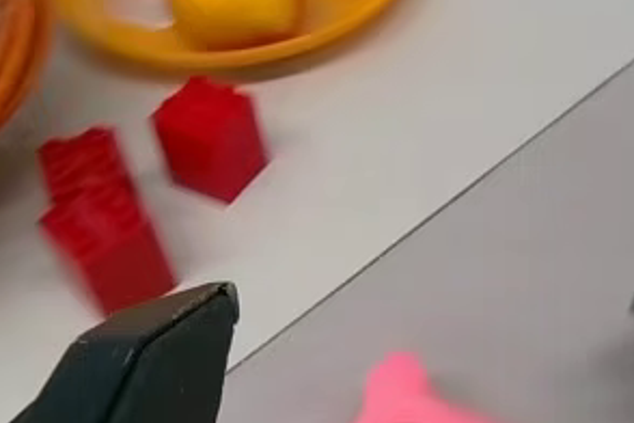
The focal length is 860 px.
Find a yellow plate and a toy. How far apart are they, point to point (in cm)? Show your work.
Yellow plate: pixel (335, 9), depth ~ 43.9 cm
Toy: pixel (205, 121), depth ~ 33.3 cm
Offset across the image ~ 8.4 cm
Depth offset = 43.9 - 33.3 = 10.6 cm
Total distance = sqrt(offset across the image**2 + depth offset**2) = sqrt(8.4**2 + 10.6**2) = 13.5 cm
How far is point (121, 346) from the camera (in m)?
0.076
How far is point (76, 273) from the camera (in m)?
0.294
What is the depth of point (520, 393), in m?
0.289
